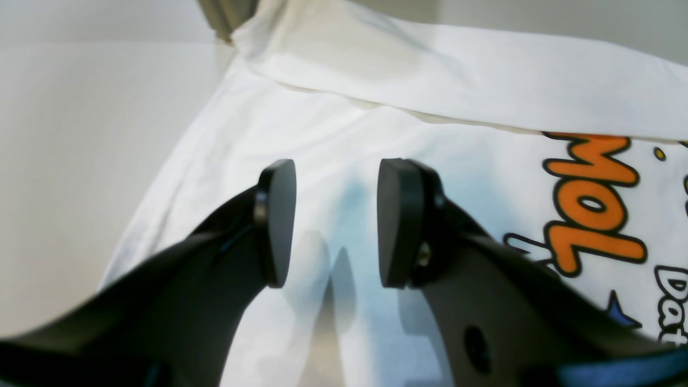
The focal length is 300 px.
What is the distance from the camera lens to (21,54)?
0.24m

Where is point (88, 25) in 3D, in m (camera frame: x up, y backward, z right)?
(0.144, -0.255, -0.218)

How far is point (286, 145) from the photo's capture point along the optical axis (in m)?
0.21

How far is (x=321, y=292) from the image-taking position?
0.17m

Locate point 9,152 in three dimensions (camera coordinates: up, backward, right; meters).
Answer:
(0.029, -0.208, -0.234)

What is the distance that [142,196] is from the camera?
195mm

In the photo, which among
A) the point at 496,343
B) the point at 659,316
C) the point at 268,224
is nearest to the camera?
the point at 496,343

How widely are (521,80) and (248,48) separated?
0.690ft

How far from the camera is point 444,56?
0.23 m

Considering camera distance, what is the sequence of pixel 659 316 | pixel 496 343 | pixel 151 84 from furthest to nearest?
1. pixel 151 84
2. pixel 659 316
3. pixel 496 343

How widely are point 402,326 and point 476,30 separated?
239mm

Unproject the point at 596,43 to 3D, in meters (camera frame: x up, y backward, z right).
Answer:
(0.126, -0.246, 0.212)

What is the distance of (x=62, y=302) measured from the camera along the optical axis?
17.1 centimetres

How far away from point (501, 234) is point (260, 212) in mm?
157

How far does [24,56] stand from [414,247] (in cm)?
34.5

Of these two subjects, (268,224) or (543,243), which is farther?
(543,243)

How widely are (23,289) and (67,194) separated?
0.06 meters

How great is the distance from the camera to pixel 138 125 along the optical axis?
21.6cm

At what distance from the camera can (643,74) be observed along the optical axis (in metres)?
0.23

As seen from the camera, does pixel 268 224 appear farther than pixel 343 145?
No

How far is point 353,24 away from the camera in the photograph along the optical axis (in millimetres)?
225

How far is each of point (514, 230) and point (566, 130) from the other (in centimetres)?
9.2
